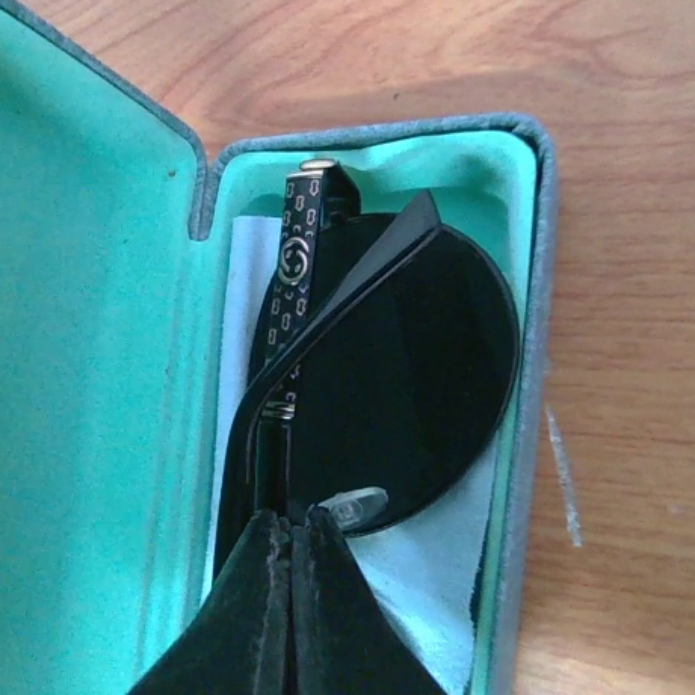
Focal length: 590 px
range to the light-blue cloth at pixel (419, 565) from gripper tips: 2.3 centimeters
